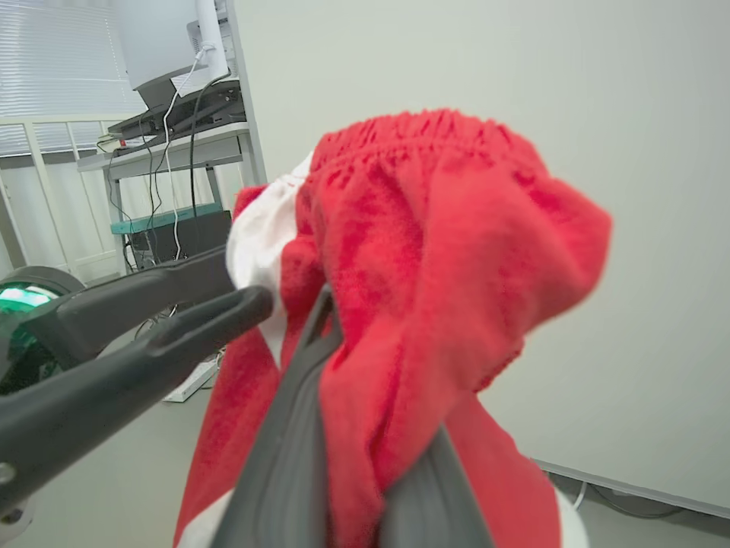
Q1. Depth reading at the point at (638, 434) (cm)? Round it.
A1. Looks like 59 centimeters.

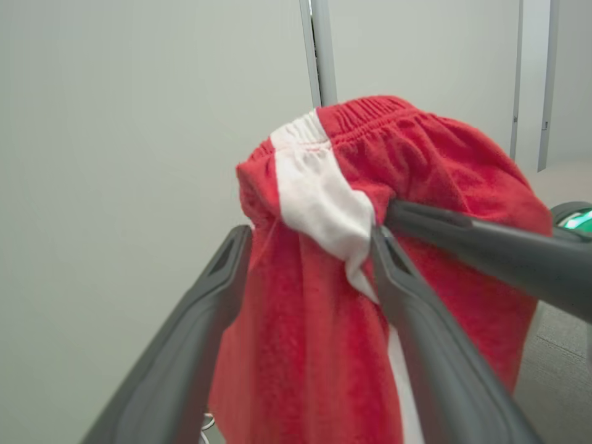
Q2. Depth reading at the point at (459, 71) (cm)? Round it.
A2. Looks like 98 centimeters.

